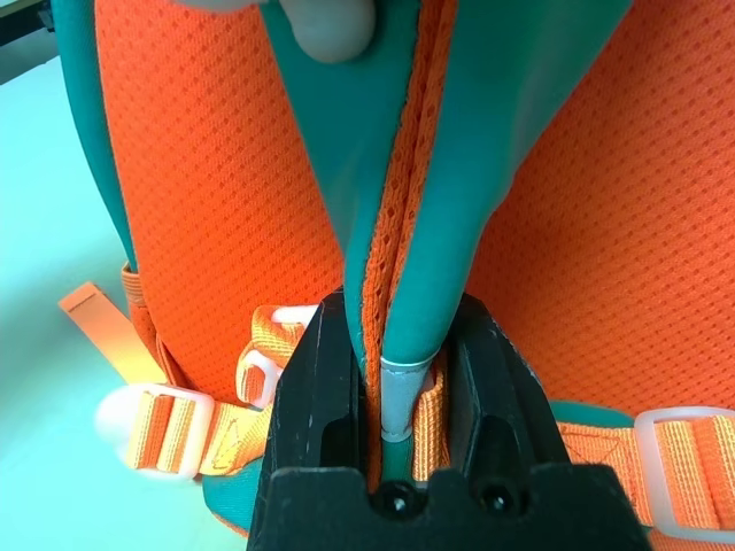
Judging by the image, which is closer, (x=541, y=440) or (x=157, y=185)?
(x=541, y=440)

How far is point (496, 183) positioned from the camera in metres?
0.072

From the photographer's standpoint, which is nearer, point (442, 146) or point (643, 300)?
point (442, 146)

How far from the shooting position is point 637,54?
0.087m

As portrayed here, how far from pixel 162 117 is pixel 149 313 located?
71 millimetres

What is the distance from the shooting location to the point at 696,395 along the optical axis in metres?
0.123

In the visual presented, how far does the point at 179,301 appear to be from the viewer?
0.148m

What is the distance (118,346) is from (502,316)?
254mm

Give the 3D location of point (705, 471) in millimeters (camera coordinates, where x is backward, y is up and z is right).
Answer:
(-118, -52, 91)

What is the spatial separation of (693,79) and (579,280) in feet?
0.160

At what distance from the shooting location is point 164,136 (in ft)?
0.396

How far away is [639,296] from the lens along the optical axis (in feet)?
0.372

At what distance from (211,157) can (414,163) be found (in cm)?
6.9

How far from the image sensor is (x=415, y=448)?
10.0 cm

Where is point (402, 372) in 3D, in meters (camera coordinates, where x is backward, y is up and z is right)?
(-0.090, -0.019, 0.008)

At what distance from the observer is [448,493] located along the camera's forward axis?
6.2 centimetres

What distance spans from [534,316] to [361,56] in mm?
84

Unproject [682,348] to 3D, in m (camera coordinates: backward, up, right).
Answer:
(-0.118, -0.019, 0.085)

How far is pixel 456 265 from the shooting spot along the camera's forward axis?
0.262 feet

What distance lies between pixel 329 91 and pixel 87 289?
0.325 metres

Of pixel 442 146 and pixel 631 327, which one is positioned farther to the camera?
pixel 631 327
